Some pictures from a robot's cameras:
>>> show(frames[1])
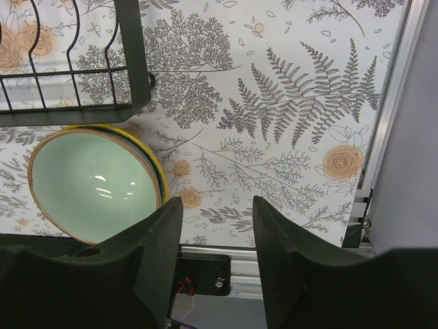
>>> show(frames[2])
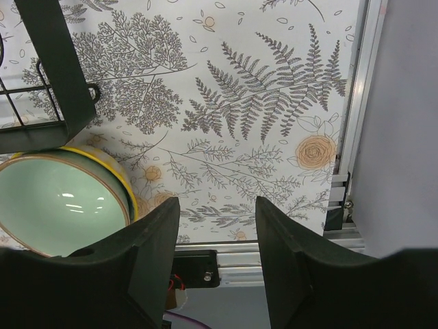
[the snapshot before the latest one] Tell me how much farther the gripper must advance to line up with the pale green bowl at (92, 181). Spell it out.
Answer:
eight centimetres
